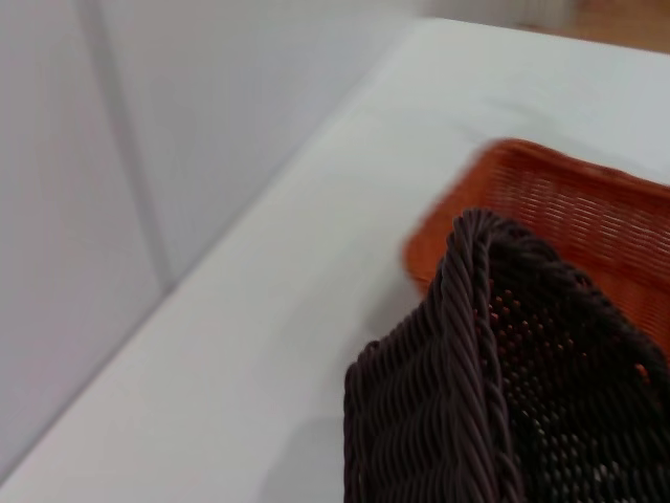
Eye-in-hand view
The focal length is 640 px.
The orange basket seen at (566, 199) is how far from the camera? 570 mm
